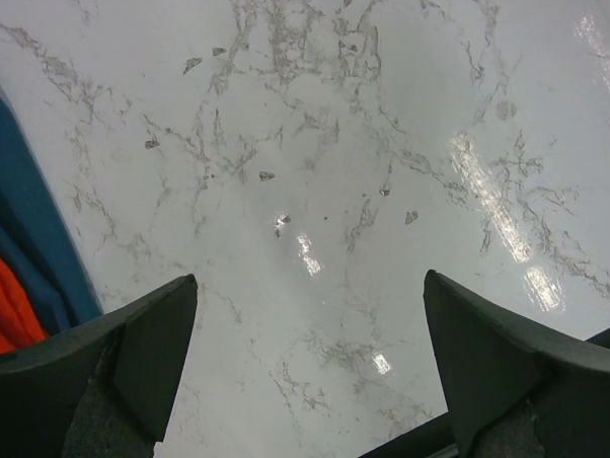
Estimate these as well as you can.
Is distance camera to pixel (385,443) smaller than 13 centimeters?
no
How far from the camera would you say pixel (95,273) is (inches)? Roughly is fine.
12 inches
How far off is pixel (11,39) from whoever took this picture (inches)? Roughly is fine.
11 inches
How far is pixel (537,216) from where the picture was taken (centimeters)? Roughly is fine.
26 centimeters
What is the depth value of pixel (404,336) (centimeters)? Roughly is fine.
28 centimeters
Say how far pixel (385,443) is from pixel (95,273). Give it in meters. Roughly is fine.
0.25 meters
